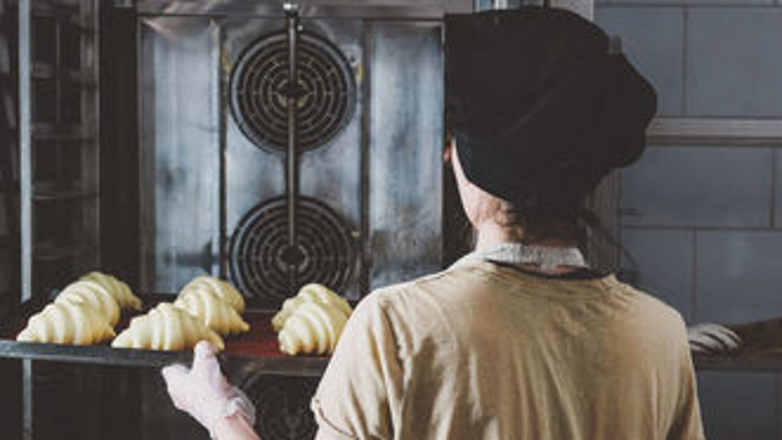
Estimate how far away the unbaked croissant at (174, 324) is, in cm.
257.8
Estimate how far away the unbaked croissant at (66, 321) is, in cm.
260.9
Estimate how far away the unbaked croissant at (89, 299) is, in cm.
277.3
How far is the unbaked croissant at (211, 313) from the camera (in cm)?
276.7
